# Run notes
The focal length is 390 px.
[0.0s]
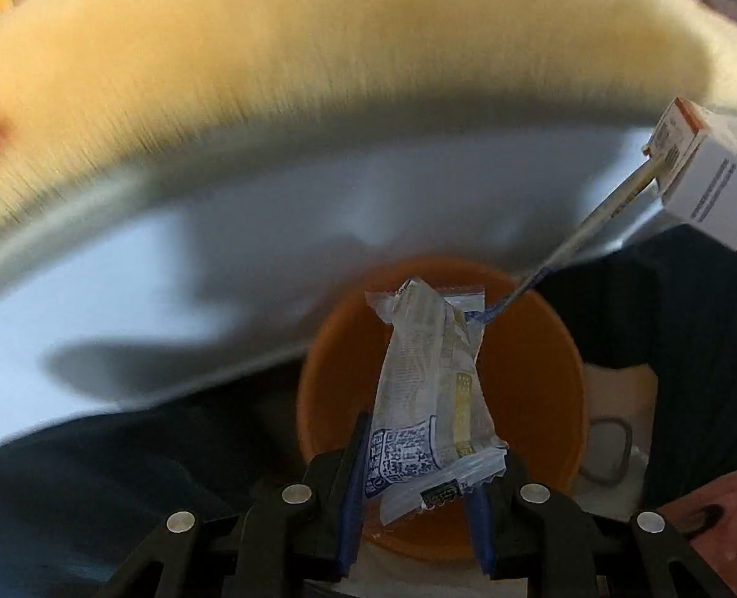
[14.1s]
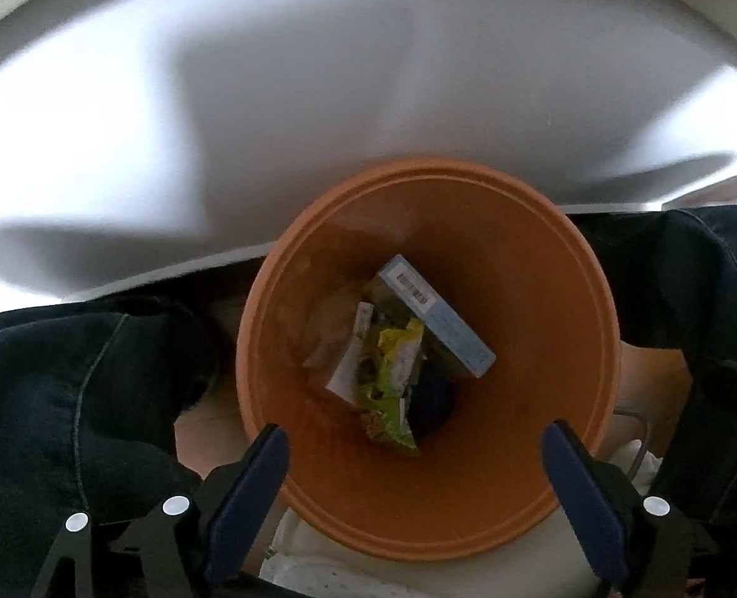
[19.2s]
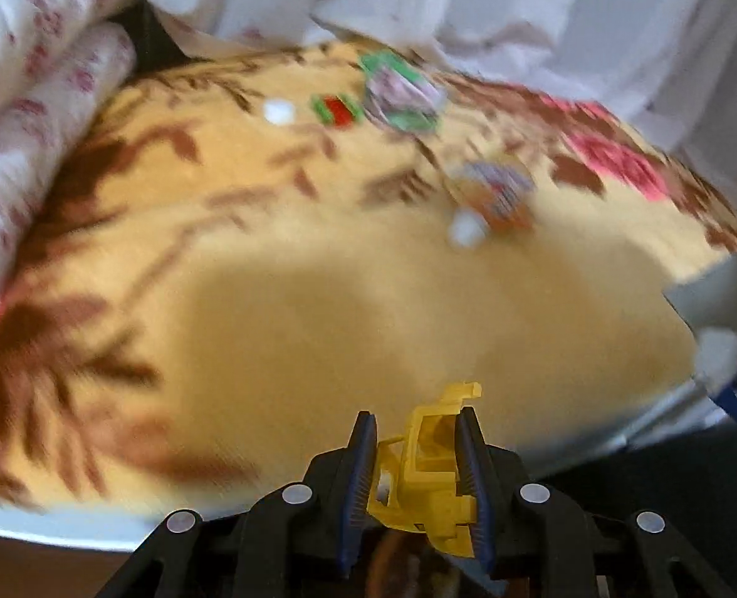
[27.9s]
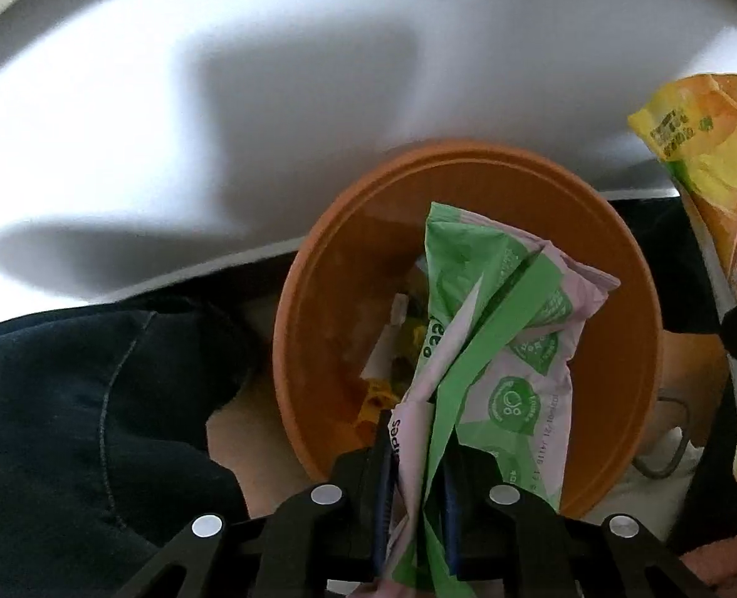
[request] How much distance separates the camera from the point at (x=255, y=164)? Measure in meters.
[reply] 0.209m.
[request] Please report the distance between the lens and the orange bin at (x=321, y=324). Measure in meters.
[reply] 0.224m.
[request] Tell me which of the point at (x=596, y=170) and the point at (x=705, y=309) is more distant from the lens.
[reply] The point at (x=596, y=170).
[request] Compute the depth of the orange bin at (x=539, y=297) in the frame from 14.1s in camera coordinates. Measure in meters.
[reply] 0.287m.
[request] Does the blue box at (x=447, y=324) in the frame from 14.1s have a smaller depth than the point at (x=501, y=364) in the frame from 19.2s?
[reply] Nope.
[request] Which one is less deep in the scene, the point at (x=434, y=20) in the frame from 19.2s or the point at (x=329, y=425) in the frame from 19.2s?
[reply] The point at (x=329, y=425) in the frame from 19.2s.
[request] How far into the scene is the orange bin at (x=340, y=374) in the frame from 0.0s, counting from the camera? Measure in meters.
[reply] 0.325m.
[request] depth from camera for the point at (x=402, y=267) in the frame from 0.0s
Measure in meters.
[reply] 0.315m.
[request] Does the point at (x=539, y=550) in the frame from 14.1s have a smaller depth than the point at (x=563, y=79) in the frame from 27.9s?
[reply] Nope.
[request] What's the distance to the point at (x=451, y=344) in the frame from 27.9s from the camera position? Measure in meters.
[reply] 0.107m.
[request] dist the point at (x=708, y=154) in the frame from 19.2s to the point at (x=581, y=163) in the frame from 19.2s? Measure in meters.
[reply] 0.483m.
